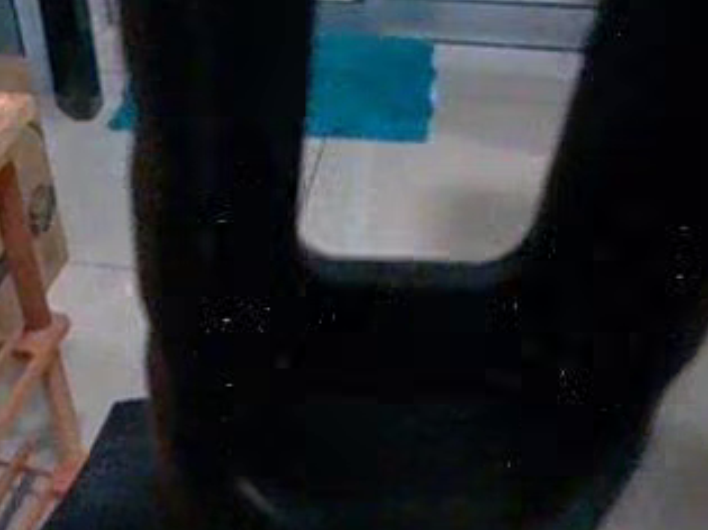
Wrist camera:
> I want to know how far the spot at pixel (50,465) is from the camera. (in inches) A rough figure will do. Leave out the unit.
32
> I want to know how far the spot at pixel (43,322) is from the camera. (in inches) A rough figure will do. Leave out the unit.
27
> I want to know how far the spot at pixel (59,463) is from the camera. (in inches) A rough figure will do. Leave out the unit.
31
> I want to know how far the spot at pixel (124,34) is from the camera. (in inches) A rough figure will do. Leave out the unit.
2
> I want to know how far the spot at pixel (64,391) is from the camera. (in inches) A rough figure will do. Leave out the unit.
29
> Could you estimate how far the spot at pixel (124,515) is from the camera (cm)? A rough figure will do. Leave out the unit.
6
